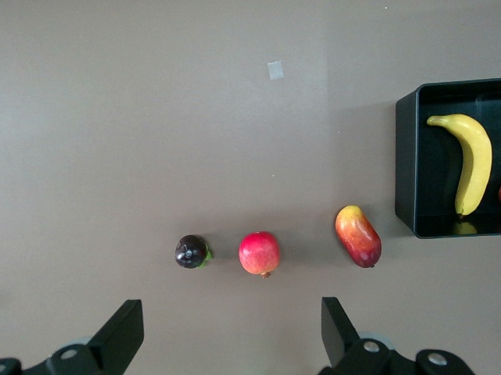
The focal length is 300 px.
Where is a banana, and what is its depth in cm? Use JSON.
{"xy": [470, 159], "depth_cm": 53.1}
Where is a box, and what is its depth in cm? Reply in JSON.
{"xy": [405, 156], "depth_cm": 51.1}
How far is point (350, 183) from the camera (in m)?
0.575
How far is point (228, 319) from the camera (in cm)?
63.1
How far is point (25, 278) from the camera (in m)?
0.640
